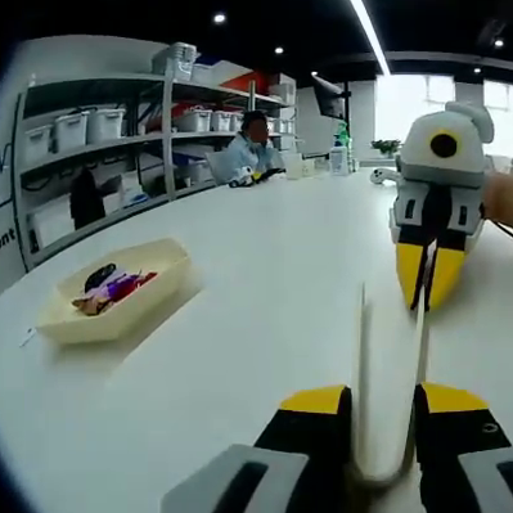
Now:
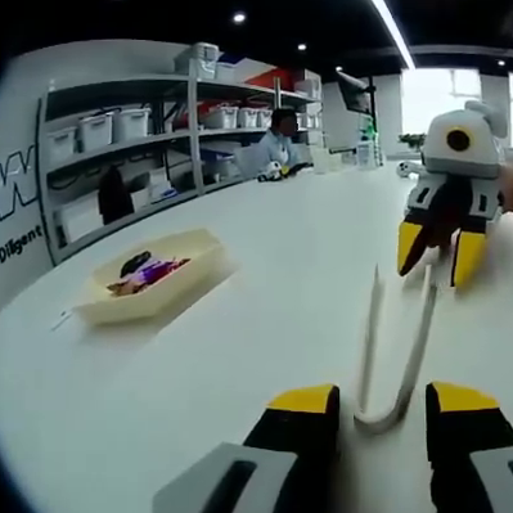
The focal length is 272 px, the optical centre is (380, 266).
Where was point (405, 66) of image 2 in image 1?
[380, 72]
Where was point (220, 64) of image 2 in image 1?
[197, 66]
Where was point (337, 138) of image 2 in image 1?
[309, 143]
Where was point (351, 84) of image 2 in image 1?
[327, 89]
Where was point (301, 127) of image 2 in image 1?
[273, 132]
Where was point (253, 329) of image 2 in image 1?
[227, 354]
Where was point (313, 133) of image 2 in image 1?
[285, 138]
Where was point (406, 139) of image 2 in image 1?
[379, 145]
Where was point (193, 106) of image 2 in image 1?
[168, 107]
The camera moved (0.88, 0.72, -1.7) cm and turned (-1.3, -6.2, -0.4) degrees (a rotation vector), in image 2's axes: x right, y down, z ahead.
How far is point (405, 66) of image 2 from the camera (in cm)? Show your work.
Match in image 1: (380, 72)
Lens distortion: too large to triangulate
Estimated depth ≈ 450.5 cm
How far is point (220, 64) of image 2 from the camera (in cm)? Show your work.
Match in image 1: (197, 66)
Lens distortion: too large to triangulate
Estimated depth ≈ 185.4 cm
